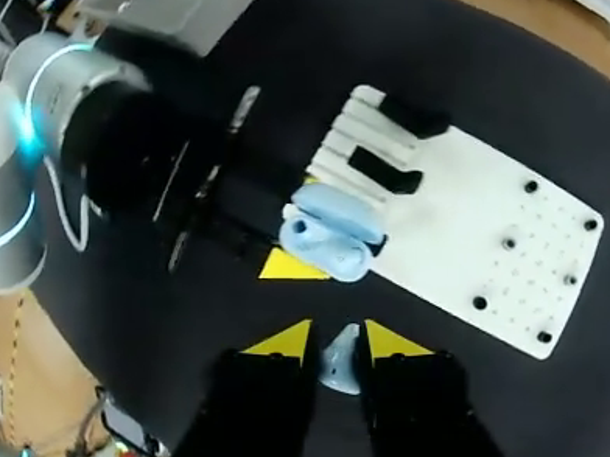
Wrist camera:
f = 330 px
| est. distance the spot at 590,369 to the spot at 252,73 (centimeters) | 50.1 |
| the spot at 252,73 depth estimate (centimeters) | 34.8 |
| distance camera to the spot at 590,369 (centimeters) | 22.2 |
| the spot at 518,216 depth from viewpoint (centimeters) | 25.8 |
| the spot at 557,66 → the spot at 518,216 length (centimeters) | 20.3 |
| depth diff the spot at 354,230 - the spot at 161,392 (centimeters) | -16.7 |
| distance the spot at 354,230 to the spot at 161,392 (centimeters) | 32.6 |
